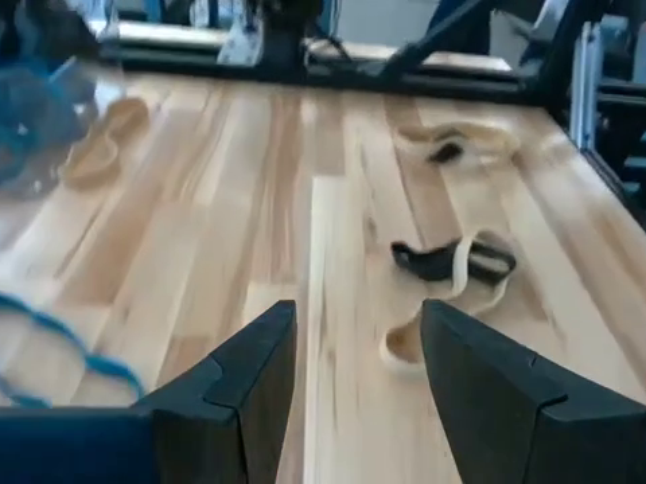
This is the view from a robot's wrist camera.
| deeper object, the point at (404, 217) vs the point at (182, 47) | point at (182, 47) |
| camera-to-point at (253, 139) distance (metres) | 0.466 |
| depth at the point at (66, 311) (metres) | 0.284 |
| the point at (639, 176)/the point at (150, 215) farther from lens | point at (639, 176) |
| the point at (259, 226) depth (metres) | 0.364 |
| true distance the point at (66, 311) to the point at (182, 47) (metres) | 0.436 |
| range the point at (404, 217) to the point at (259, 226) (metres) | 0.129 |
